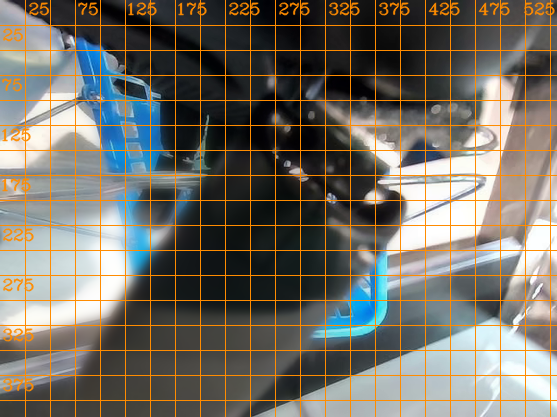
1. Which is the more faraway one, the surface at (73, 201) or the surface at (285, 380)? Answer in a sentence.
Checking the surface at (73, 201) against the surface at (285, 380), the farther from the camera turns out to be the surface at (285, 380).
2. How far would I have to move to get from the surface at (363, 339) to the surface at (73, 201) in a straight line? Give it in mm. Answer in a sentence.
The distance from the surface at (363, 339) to the surface at (73, 201) is 743 mm.
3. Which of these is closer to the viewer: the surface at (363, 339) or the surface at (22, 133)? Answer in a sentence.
Measured from the camera, the closer of the surface at (363, 339) and the surface at (22, 133) is the surface at (22, 133).
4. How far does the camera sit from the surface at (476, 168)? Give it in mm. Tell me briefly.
The surface at (476, 168) sits 863 mm from the camera.
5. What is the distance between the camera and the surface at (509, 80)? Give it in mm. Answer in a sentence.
The camera is separated from the surface at (509, 80) by 790 mm.
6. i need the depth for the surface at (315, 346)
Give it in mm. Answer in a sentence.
From the lens, the surface at (315, 346) is about 664 mm away.
